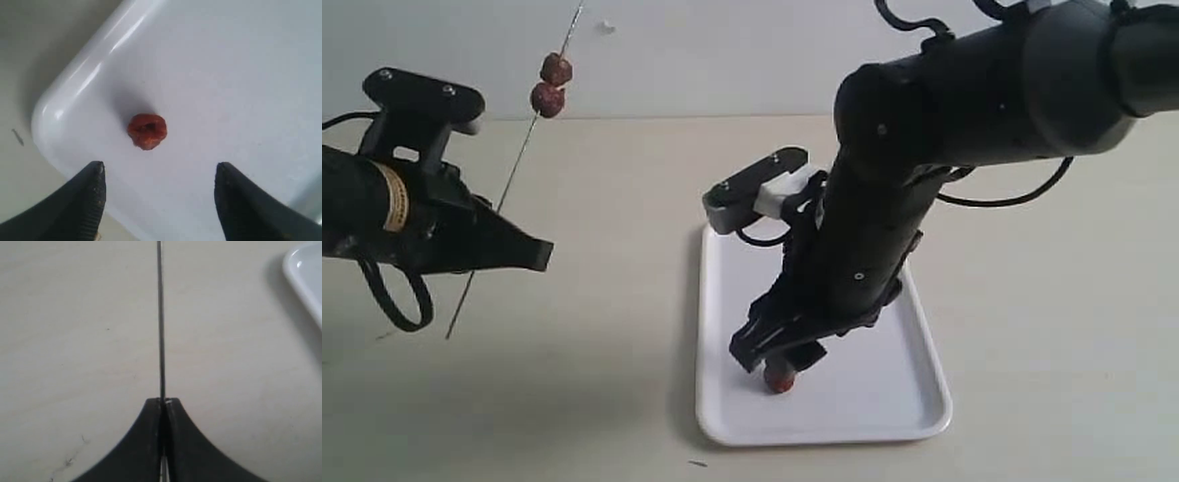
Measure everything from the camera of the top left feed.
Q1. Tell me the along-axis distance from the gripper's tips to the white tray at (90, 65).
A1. 6.6cm.

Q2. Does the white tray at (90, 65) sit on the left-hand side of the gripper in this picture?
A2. Yes.

